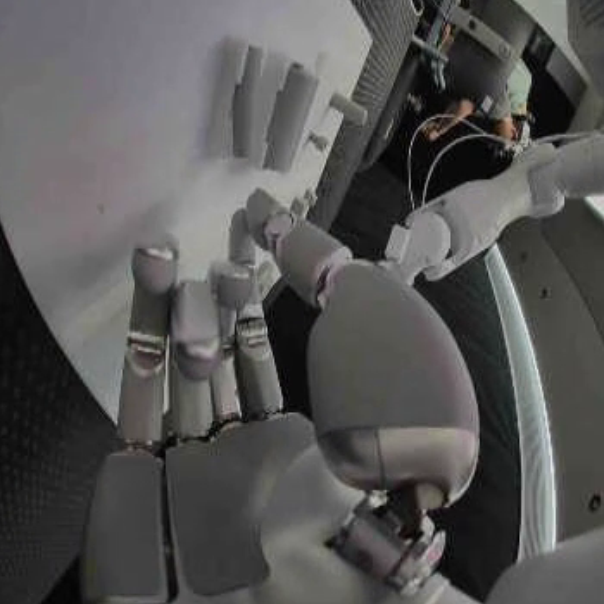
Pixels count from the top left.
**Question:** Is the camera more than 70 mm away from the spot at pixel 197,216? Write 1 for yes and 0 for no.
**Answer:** 1

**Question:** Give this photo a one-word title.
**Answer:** Robotics

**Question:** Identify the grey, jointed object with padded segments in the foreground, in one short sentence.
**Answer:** It is a robotic hand with jointed fingers and a thumb.

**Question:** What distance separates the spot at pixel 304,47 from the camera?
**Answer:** 134 mm

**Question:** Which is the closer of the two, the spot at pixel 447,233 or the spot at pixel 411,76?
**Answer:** The spot at pixel 447,233

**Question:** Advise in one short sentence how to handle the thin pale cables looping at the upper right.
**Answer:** Move them gently and avoid pulling or snagging them.

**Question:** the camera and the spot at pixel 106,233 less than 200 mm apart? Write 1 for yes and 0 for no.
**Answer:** 1

